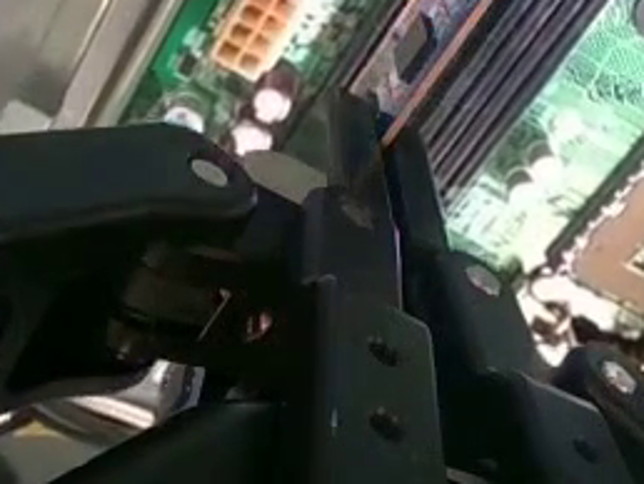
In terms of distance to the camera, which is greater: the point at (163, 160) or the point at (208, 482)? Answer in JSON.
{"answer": "point at (163, 160)"}

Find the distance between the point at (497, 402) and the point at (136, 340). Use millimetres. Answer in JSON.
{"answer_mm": 39}

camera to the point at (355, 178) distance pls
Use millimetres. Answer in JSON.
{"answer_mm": 139}

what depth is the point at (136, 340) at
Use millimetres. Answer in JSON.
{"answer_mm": 108}

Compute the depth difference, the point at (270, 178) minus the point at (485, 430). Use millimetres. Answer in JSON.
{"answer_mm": 32}

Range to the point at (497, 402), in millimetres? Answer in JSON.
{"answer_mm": 99}

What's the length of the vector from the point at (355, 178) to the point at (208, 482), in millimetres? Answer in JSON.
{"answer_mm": 68}

